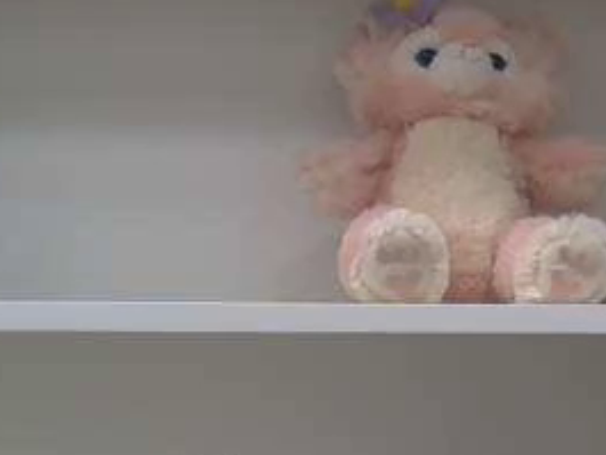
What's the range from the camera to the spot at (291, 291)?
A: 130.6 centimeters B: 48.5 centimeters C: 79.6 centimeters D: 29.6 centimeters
C
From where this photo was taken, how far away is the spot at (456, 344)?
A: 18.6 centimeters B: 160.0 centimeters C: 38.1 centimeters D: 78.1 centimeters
D
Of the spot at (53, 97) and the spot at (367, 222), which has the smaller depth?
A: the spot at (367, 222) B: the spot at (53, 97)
A
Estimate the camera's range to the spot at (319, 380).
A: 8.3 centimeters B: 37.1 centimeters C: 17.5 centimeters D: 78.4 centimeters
D
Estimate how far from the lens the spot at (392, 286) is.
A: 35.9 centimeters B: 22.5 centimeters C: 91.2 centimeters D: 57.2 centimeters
D
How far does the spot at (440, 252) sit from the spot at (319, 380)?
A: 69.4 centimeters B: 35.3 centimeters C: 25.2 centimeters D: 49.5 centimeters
C
